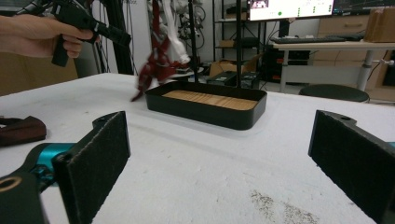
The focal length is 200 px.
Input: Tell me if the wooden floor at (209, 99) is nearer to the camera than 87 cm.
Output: Yes
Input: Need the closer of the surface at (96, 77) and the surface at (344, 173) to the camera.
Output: The surface at (344, 173)
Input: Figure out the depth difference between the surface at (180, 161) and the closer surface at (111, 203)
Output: 4.9 cm
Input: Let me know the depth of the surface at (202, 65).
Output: 335.7 cm
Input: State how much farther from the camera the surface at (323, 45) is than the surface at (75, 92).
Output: 69.5 cm
